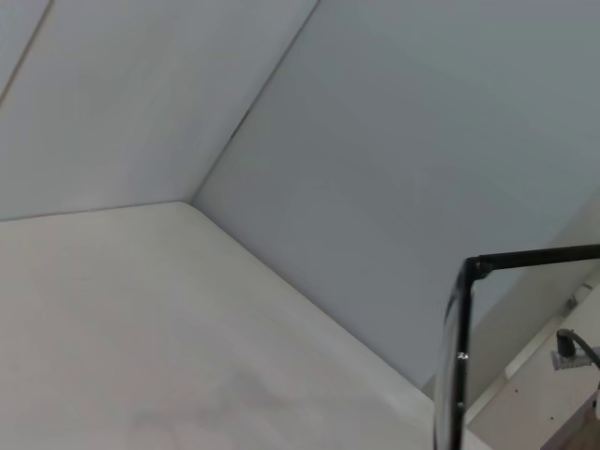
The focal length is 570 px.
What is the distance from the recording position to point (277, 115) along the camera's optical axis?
69.2 cm

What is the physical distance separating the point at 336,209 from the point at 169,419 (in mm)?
363

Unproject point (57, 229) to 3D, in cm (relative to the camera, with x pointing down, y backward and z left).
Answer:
(0.2, -50.4, 20.7)

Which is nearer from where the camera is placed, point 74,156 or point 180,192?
point 74,156

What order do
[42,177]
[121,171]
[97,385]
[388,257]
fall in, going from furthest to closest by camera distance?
[388,257], [121,171], [42,177], [97,385]

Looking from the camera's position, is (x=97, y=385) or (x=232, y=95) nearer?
(x=97, y=385)

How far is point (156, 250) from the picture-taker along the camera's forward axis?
582 millimetres

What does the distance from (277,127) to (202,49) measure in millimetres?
180

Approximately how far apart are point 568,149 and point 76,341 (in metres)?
0.52

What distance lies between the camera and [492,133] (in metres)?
0.63

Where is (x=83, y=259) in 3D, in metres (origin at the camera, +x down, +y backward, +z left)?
(0.027, -0.490, 0.179)

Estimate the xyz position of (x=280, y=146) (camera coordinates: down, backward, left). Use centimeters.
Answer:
(-9.9, -69.7, 1.6)

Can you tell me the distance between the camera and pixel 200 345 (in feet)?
1.60

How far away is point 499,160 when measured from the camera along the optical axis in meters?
0.63

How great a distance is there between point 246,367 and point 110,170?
22.4cm

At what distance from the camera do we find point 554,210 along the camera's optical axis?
62.4 cm

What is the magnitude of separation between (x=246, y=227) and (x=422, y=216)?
0.722 ft

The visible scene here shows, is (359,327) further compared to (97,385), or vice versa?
(359,327)

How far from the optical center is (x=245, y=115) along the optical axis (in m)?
0.71

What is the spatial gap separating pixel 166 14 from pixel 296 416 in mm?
345

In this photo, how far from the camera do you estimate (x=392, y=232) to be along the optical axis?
67.5 centimetres

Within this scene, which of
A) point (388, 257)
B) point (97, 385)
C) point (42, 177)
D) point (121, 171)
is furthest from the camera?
point (388, 257)

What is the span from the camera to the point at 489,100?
0.62 metres
